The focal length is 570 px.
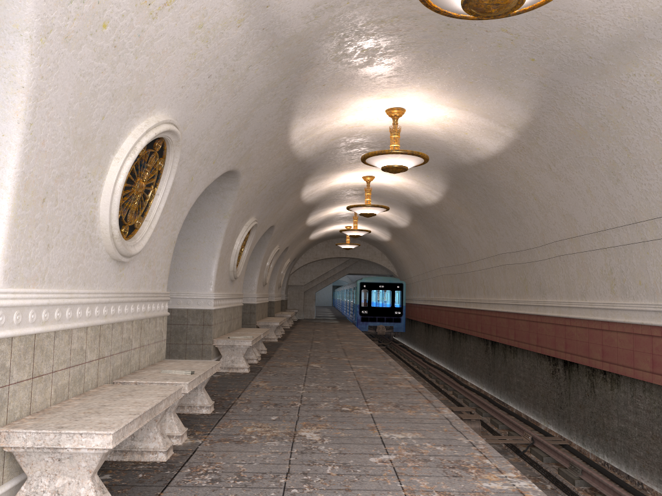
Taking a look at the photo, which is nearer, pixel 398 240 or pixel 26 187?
pixel 26 187

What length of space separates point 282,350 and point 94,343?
8.56 meters

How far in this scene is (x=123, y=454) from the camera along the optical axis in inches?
164

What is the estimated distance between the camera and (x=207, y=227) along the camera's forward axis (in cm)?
881

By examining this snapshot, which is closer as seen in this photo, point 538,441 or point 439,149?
point 538,441

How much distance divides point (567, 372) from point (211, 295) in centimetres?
583

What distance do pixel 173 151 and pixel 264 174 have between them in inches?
161

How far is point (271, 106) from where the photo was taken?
21.8 feet

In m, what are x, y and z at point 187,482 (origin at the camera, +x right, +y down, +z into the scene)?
(-0.93, 1.52, 3.72)

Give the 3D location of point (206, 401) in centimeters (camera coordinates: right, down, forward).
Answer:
(-127, 157, 587)

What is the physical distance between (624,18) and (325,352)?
8922 millimetres

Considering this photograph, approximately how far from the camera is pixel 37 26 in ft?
8.89

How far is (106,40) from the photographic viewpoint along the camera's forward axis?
10.8 feet

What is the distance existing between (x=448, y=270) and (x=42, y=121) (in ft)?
48.9

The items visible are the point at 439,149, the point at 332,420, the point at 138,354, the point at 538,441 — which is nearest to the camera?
the point at 138,354

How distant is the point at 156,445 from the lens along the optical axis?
419cm

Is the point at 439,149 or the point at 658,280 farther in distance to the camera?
the point at 439,149

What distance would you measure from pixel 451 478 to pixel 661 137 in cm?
407

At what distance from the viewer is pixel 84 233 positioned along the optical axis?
3931 mm

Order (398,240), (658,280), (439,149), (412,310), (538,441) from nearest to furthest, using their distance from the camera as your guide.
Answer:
(658,280) < (538,441) < (439,149) < (398,240) < (412,310)

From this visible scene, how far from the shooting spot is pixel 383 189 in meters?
14.7

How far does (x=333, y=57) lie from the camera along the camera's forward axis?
6.22 meters

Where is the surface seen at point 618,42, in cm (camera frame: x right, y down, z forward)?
(260, -185, 518)
